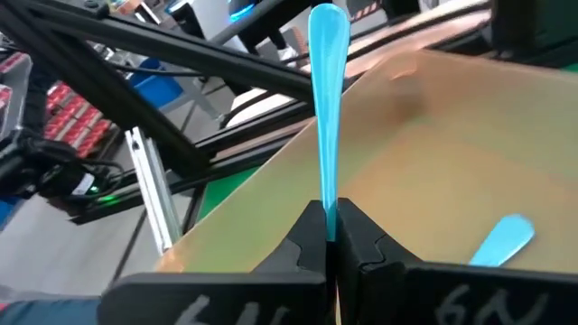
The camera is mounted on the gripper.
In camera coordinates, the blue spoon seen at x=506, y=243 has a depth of 167 mm.
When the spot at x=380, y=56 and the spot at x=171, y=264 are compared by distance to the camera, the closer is the spot at x=171, y=264.
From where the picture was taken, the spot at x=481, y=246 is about 172 mm away.
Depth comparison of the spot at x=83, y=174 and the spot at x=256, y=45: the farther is the spot at x=256, y=45.
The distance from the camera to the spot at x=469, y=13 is 305 mm.
